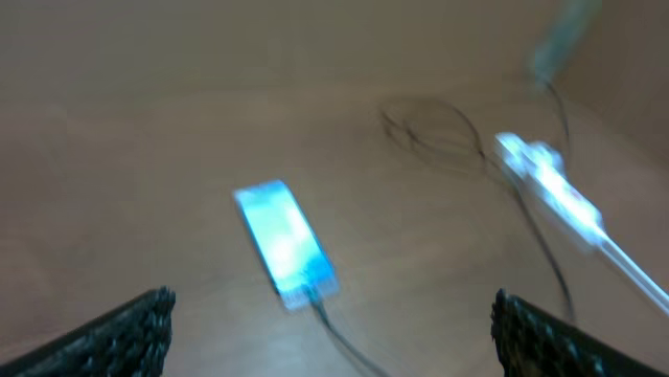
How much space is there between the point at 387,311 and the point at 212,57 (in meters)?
0.486

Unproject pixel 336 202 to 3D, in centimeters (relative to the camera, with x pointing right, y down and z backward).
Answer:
(0.1, 1.9, -50.3)

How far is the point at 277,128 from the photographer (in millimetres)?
589

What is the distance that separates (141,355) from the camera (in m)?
0.082

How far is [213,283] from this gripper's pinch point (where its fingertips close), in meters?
0.331

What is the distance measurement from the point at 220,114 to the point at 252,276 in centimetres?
31.1

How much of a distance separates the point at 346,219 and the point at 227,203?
0.546 feet

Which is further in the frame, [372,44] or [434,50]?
[434,50]

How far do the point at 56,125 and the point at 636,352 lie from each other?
856 mm

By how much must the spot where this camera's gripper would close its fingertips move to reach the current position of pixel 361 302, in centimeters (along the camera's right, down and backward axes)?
(3.2, 10.1, -31.2)

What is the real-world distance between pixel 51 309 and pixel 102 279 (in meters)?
0.049

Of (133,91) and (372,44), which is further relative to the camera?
(372,44)

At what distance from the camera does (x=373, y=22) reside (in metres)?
0.647

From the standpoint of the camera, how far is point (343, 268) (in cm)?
43.2

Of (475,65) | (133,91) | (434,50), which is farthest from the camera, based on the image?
(475,65)

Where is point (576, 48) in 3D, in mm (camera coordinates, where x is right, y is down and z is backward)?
(613, -357, -854)

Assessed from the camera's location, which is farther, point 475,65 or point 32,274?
point 475,65

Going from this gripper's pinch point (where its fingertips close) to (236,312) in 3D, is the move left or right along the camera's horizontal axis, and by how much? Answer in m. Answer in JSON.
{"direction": "left", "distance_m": 0.107}

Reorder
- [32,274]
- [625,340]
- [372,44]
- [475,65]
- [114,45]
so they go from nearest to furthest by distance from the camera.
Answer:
[32,274], [625,340], [114,45], [372,44], [475,65]

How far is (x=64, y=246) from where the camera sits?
38.0cm

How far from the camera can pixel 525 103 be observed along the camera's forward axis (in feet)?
2.743

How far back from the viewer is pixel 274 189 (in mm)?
487

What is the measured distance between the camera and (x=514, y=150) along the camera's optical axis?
2.101ft

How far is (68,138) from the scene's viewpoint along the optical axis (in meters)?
0.484

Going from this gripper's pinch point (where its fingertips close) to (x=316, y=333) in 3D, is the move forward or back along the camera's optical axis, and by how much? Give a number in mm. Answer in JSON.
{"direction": "forward", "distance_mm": 278}

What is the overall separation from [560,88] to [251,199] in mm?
895

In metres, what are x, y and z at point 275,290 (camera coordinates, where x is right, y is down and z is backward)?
(-0.070, 0.117, -0.395)
